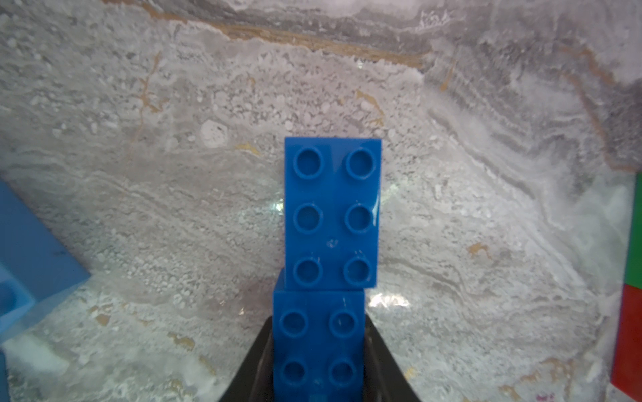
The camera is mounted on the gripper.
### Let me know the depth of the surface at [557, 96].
About 3.7 inches.

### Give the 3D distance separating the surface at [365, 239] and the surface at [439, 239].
Approximately 1.8 inches.

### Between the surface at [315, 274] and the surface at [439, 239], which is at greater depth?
The farther one is the surface at [439, 239].

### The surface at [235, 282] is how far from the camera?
I'd say 3.7 inches.

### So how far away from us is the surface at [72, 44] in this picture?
Estimated at 3.2 inches.

